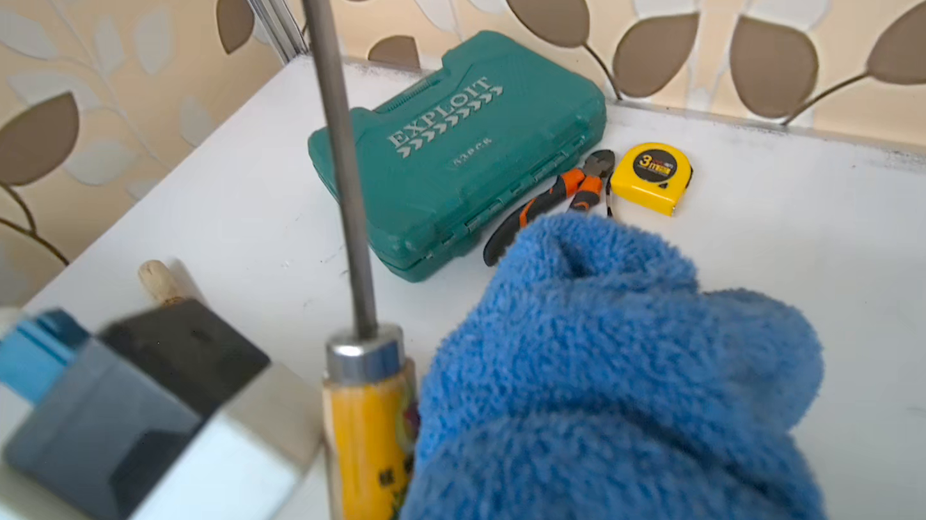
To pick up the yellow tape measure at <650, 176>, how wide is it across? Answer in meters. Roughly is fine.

0.06 m wide.

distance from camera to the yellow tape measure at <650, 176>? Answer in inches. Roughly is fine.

Around 14 in.

